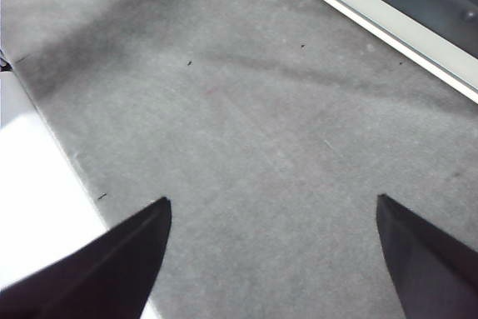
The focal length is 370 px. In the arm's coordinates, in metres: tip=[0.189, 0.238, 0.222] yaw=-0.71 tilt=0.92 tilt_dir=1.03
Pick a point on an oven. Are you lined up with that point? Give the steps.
Oven: at (400, 28)
Spot straight below the gripper: (325, 284)
Offset right in the picture ≈ 0.081 m
Offset up in the picture ≈ 0.200 m
Picture right, in the arm's axes = (cos(yaw), sin(yaw)) = (cos(-0.71), sin(-0.71)) = (0.758, -0.652)
Picture up, in the arm's axes = (-sin(yaw), cos(yaw)) = (0.652, 0.758)
Move = offset right × picture right + offset up × picture up = 0.081 × (0.758, -0.652) + 0.200 × (0.652, 0.758) = (0.192, 0.099) m
Target = tip + move = (0.189, 0.238) + (0.192, 0.099) = (0.381, 0.337) m
Distance to move = √(0.192² + 0.099²) = 0.216 m
Lined up (within 0.02 m)? 0.216 ≥ 0.02, so no
